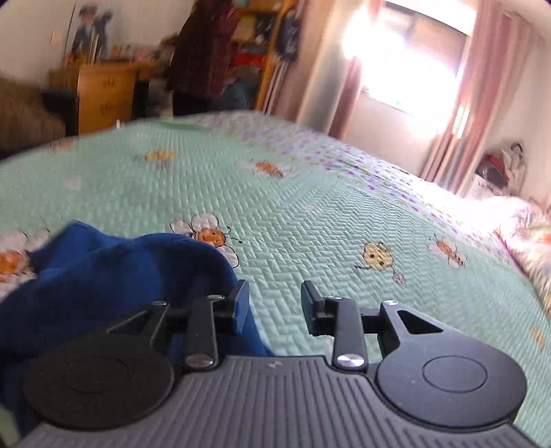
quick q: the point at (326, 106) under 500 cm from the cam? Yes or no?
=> yes
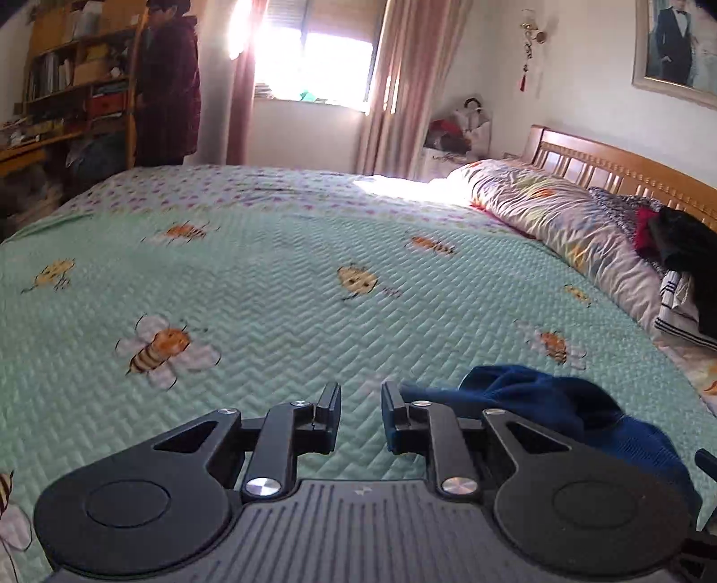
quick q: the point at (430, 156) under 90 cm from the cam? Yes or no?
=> no
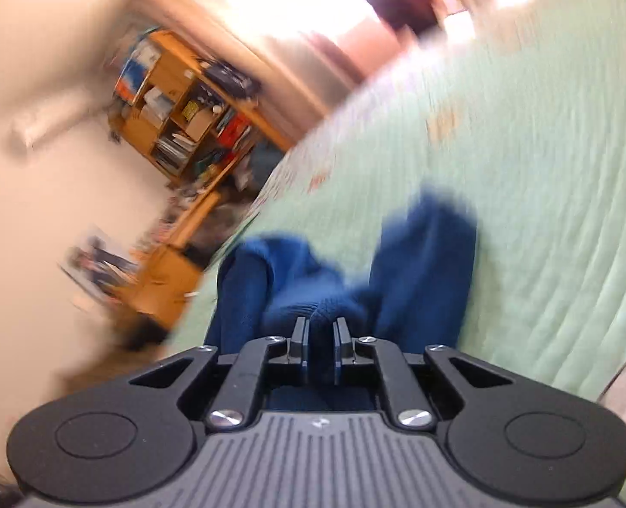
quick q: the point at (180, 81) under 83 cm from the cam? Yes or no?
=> no
